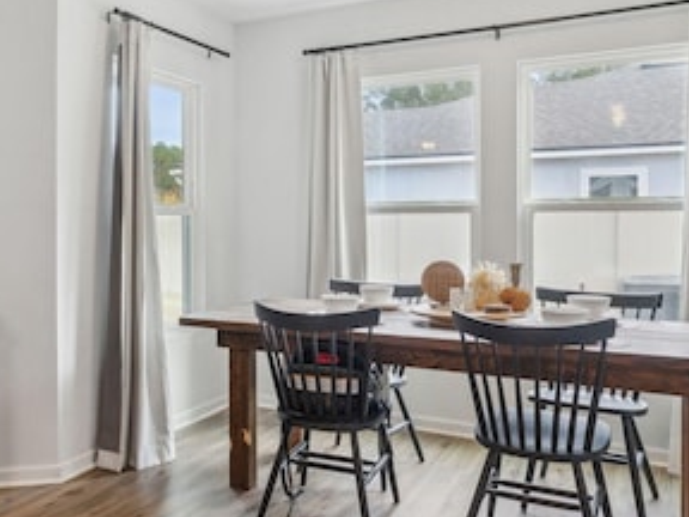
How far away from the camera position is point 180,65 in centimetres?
431

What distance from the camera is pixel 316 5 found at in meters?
4.60

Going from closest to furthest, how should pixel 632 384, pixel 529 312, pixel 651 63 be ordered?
pixel 632 384 → pixel 529 312 → pixel 651 63

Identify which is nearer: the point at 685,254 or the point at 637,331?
the point at 637,331

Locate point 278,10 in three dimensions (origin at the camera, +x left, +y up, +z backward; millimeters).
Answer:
(427, 1560, -4672)

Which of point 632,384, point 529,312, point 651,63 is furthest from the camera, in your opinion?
point 651,63

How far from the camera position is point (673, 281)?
13.4 feet

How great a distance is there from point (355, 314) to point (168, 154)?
2.02m

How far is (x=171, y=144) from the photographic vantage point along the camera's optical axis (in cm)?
435

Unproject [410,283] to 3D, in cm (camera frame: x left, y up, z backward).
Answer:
(-35, -14, -443)

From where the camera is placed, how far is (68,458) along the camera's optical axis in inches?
135

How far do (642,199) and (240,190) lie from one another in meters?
2.31

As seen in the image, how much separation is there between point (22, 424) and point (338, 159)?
2.31 metres

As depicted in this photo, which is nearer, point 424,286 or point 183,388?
point 424,286

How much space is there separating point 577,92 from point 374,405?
7.22 ft

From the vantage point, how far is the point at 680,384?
2.70m

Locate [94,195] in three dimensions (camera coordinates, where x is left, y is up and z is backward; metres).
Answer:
(1.24, 0.31, -3.57)

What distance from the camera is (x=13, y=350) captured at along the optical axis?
3245 millimetres

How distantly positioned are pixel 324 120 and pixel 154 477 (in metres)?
2.27

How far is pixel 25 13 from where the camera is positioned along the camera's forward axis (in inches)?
126

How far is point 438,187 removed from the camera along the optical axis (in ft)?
14.9

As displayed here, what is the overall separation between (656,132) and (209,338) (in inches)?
107

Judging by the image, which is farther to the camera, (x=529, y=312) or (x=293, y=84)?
(x=293, y=84)
